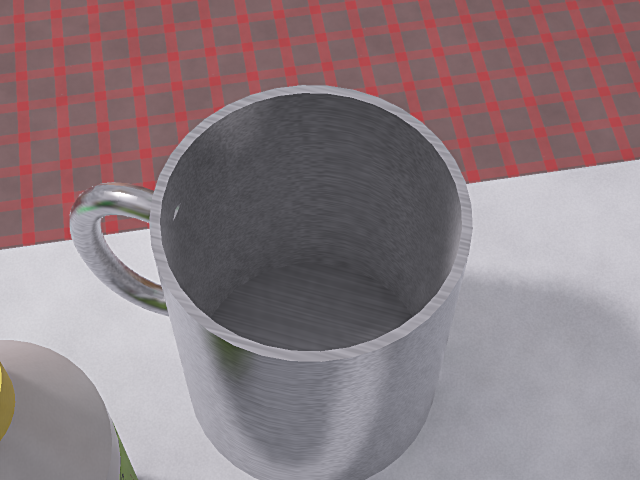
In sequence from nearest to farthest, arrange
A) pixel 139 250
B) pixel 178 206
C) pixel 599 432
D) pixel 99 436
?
pixel 99 436
pixel 178 206
pixel 599 432
pixel 139 250

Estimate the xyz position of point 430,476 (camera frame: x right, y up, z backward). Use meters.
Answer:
(0.039, -0.083, -0.388)

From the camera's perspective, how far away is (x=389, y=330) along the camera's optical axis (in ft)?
1.352

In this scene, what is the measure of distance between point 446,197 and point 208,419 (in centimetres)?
11.1

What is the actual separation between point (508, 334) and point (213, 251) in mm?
116

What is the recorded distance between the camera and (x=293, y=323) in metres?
0.413

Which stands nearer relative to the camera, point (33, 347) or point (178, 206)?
point (33, 347)

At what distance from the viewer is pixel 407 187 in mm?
356

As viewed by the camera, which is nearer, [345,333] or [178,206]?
[178,206]

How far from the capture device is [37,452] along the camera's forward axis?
10.46 inches

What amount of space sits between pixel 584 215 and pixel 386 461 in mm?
133

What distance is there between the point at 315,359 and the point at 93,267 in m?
0.115

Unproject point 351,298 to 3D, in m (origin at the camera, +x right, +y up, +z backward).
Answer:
(0.012, -0.022, -0.419)

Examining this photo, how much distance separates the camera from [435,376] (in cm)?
36.0

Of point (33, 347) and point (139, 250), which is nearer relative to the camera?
point (33, 347)

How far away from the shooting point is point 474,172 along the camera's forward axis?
1.485 metres

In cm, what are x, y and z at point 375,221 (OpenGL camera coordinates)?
(1.9, 0.6, -38.7)

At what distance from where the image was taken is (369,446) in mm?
358

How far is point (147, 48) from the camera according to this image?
1.589 m

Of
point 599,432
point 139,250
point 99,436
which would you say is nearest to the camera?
point 99,436

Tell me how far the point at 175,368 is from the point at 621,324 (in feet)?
0.549

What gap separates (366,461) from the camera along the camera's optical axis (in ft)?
1.215

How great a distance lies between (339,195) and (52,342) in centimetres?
12.3
